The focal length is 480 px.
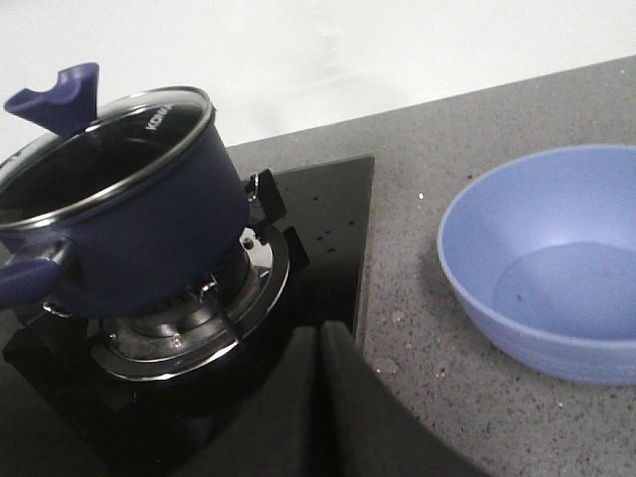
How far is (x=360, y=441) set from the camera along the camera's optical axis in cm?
6.8

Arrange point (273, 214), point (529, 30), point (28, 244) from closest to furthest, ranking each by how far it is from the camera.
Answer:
point (28, 244) < point (273, 214) < point (529, 30)

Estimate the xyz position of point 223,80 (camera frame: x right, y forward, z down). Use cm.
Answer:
(-11.8, 58.2, -17.5)

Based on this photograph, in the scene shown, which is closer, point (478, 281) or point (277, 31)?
point (478, 281)

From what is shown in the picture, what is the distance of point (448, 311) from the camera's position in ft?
1.083

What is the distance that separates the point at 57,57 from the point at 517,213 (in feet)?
1.789

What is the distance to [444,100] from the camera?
22.26 inches

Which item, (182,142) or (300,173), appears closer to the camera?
(182,142)

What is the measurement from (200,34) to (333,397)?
21.43 inches

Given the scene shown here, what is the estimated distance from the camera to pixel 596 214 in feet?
1.005

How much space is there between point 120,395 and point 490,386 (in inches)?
10.06

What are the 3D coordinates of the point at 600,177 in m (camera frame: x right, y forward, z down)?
(0.169, 0.297, -0.031)

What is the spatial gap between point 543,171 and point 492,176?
3.1cm

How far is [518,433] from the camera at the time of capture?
25.5cm

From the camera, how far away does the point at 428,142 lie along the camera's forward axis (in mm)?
508

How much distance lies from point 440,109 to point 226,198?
1.062ft

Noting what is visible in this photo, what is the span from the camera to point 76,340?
15.62 inches

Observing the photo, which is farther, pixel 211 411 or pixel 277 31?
pixel 277 31

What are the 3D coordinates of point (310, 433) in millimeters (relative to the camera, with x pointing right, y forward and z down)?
(-2, 76, 32)

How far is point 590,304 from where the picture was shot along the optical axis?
11.43 inches

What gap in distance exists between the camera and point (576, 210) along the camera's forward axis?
314 mm

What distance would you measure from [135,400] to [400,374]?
7.42 inches

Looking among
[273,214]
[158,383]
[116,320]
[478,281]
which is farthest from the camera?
[273,214]
